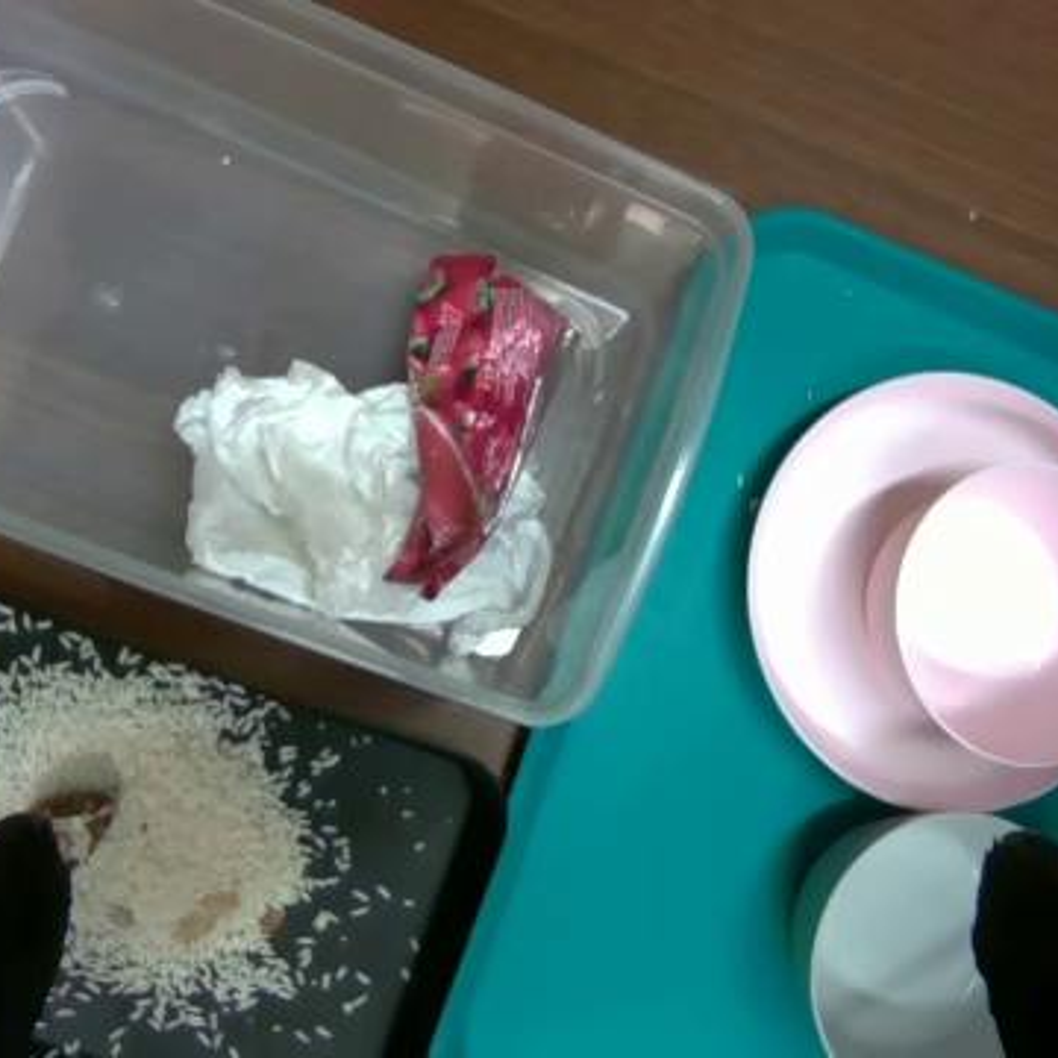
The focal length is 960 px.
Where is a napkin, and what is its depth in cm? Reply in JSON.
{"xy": [292, 486], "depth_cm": 33.9}
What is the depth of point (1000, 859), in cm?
9.2
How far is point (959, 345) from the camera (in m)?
0.434
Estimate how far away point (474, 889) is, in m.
0.382
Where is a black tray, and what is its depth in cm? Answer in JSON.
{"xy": [380, 971], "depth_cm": 37.8}
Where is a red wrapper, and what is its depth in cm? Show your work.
Location: (468, 415)
Edges: (397, 579), (507, 275)
Span in pixels = sqrt((507 - 397)**2 + (579 - 275)**2) = 323 px
Real span ~ 12.2 cm
Distance = focal length * real span / span in pixels = 960 * 12.2 / 323 = 36.3 cm
